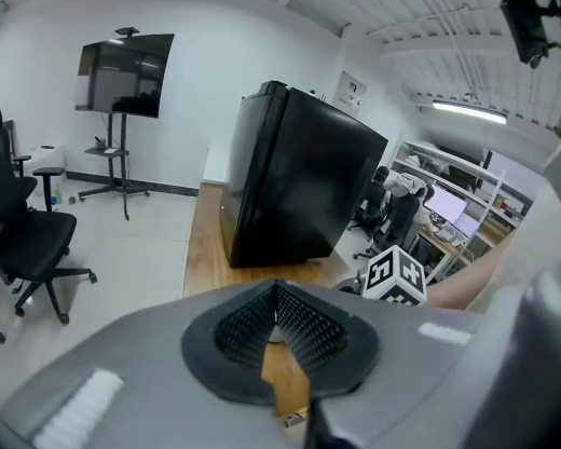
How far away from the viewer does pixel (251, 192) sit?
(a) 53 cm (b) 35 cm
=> b
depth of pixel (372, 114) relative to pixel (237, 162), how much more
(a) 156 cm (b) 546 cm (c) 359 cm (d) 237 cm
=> a
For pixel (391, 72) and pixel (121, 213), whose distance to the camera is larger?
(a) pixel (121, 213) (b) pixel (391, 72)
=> b
